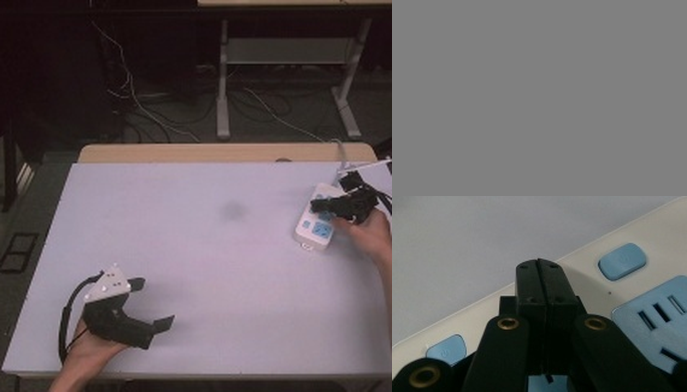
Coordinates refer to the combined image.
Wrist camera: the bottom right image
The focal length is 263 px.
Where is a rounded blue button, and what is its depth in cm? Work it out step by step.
Pixel: (621, 261)
Opposite edges: (601, 272), (642, 251)
Apparent size = √((642 − 601)² + (272 − 251)²) = 46 px
Real size ≈ 1.9 cm
Depth = focal length × real size / apparent size = 263 × 1.9 / 46 = 10.9 cm
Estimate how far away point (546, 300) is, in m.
0.076
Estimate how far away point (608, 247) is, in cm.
11.4
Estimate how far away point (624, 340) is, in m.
0.063
